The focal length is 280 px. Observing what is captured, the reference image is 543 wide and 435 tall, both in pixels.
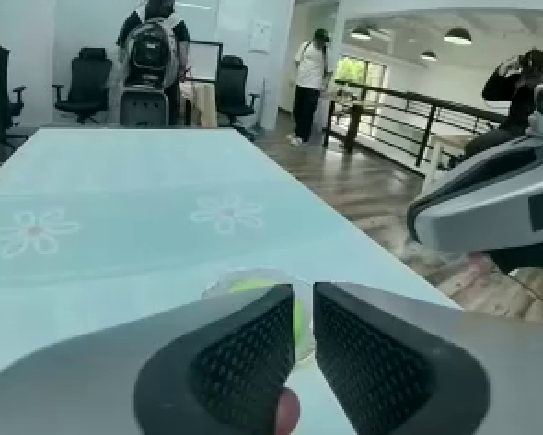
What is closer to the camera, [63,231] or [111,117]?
[63,231]

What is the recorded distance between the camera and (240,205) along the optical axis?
63.0 cm

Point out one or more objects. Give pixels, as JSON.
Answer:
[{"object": "vegetable", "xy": [251, 284]}]

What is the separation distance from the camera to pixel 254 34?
11.431ft

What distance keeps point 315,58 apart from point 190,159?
3144 mm

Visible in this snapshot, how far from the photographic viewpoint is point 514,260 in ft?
0.443

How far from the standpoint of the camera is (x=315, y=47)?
123.07 inches

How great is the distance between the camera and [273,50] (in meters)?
3.715

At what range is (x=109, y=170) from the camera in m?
0.682

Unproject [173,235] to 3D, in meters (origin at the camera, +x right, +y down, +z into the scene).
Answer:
(-0.178, 0.035, 0.507)

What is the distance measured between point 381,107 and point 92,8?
13.829ft

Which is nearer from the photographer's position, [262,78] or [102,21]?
[102,21]

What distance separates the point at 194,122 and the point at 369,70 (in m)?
3.097

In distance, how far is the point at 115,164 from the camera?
2.342ft

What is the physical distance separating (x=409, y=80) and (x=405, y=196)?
8.359 ft

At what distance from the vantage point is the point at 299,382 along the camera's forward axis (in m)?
0.305

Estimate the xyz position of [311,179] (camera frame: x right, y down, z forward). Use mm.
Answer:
(408, -376, 2774)
